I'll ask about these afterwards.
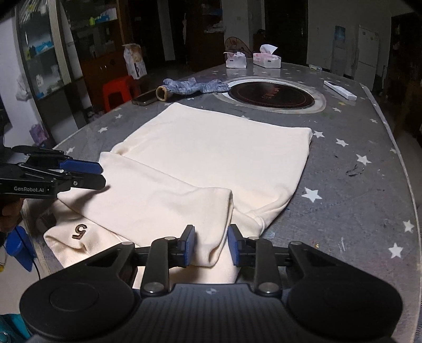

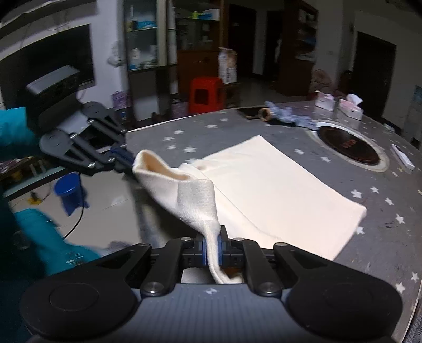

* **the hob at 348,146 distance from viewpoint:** 48.1cm
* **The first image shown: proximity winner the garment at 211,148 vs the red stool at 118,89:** the garment
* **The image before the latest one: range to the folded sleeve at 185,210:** 18.1cm
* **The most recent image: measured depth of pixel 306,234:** 23.8cm
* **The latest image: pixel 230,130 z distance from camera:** 49.0cm
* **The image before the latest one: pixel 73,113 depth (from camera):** 153.9cm
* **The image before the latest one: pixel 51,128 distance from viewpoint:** 137.1cm
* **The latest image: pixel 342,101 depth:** 75.0cm
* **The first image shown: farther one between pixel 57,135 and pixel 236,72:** pixel 57,135
